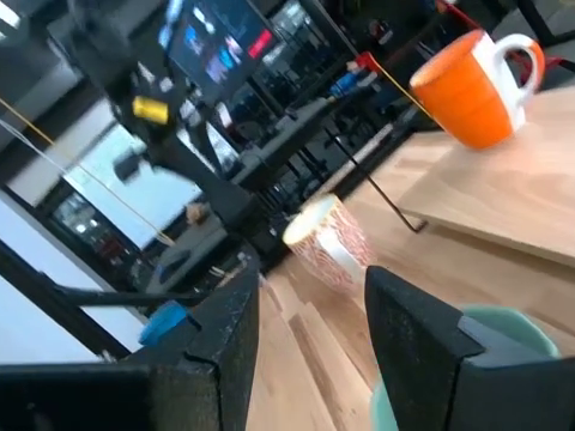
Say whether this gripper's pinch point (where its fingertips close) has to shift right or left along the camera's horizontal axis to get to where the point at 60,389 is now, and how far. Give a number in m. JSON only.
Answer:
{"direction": "left", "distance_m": 0.029}

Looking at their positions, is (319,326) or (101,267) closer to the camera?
(319,326)

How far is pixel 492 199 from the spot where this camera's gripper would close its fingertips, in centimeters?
30.3

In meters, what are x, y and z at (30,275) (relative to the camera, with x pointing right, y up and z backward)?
(-0.470, -0.110, -0.698)

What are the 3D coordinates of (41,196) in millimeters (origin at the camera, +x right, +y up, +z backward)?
(-2141, 162, -3330)

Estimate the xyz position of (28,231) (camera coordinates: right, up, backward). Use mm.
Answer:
(-2189, -136, -3225)

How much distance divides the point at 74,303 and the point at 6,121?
10.747 feet

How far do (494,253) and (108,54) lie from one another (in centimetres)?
46.3

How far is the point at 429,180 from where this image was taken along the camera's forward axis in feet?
1.55

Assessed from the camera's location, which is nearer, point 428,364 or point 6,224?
point 428,364

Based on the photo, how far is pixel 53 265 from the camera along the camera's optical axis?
3.21 metres

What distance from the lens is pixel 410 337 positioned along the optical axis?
0.08 meters

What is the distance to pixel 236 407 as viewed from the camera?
0.238 feet

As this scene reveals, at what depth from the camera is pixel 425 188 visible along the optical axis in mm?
461

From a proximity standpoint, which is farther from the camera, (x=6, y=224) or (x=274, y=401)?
(x=6, y=224)

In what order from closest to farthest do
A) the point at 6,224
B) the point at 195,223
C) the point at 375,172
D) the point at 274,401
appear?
the point at 274,401, the point at 375,172, the point at 195,223, the point at 6,224

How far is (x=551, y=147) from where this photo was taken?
0.35m

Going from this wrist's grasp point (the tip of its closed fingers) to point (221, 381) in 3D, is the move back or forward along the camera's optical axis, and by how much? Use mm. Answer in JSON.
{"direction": "back", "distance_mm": 50}

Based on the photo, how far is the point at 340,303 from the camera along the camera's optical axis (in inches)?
19.45

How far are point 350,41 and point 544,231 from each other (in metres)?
2.54

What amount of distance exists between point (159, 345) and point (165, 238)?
365.6cm

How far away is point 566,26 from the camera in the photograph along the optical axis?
2859 millimetres

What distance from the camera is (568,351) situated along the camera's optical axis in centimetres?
25.2

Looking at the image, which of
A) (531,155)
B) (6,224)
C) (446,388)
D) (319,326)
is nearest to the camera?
(446,388)

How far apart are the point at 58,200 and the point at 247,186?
116.61 inches

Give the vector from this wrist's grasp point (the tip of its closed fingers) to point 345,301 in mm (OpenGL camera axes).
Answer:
(64, -88, -378)

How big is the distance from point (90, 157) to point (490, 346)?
376.0 cm
